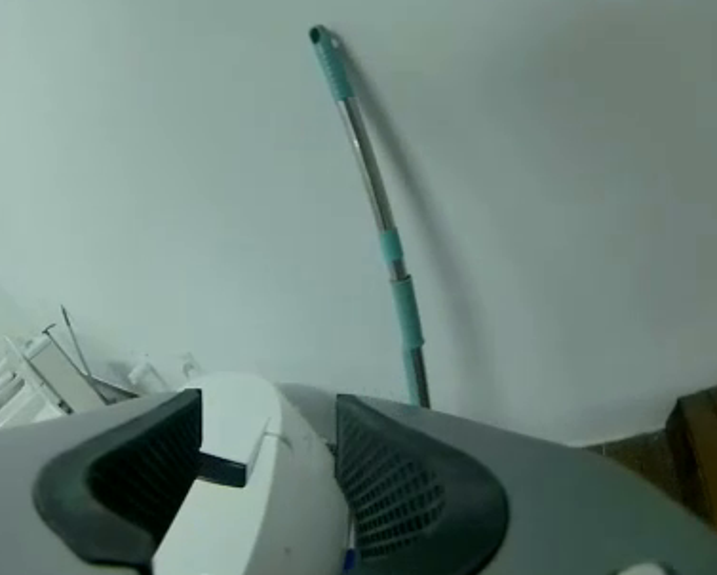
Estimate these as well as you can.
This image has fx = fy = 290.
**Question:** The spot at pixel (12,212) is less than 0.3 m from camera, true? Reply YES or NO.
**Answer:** NO

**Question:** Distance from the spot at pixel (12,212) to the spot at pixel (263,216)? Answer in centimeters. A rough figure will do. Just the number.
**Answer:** 135

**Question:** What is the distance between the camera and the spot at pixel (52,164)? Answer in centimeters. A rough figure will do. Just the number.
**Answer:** 44

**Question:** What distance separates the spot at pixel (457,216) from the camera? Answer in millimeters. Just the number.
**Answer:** 370

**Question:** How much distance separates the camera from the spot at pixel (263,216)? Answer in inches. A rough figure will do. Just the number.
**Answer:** 17

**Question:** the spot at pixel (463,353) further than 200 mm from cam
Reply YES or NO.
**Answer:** YES

